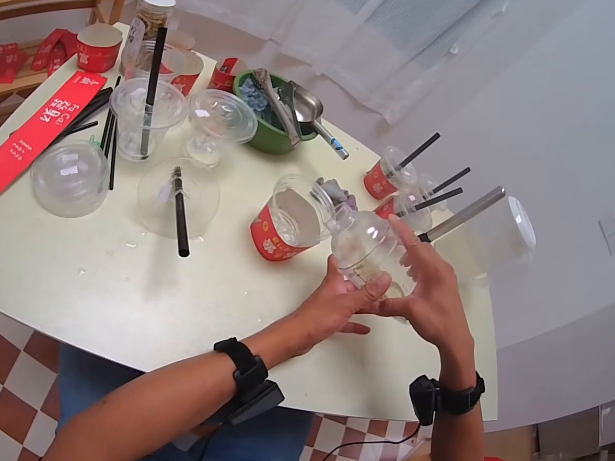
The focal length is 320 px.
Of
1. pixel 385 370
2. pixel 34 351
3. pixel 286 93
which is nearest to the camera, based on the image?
pixel 385 370

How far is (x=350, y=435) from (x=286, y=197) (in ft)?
4.134

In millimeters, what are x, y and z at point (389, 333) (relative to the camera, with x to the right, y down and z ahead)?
(142, 170, 513)

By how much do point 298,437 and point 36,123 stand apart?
0.720 meters

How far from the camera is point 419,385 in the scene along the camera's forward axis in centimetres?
34.6

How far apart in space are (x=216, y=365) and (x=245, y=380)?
0.035 m

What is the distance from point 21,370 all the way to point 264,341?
37.11 inches

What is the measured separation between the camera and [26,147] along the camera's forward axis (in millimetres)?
280

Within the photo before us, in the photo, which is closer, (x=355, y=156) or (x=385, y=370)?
(x=385, y=370)

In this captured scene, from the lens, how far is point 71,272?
279 millimetres

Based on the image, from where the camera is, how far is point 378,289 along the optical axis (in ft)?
1.164

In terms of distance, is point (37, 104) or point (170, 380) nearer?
point (170, 380)

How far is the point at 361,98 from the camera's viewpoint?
153.3 cm

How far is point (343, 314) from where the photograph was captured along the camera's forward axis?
34.7 centimetres

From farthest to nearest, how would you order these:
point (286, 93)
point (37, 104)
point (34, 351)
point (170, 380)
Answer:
1. point (34, 351)
2. point (286, 93)
3. point (37, 104)
4. point (170, 380)

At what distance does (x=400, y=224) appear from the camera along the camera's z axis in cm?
37.8

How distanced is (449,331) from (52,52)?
1.292 metres

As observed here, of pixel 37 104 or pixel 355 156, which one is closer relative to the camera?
pixel 37 104

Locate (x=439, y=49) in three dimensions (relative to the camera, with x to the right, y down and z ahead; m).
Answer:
(0.679, -0.878, 1.296)

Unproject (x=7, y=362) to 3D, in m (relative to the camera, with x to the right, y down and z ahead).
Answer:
(-0.916, 0.405, 0.604)

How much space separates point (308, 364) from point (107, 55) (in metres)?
0.561

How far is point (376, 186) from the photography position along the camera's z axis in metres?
0.665

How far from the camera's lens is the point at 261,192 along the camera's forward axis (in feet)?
1.653
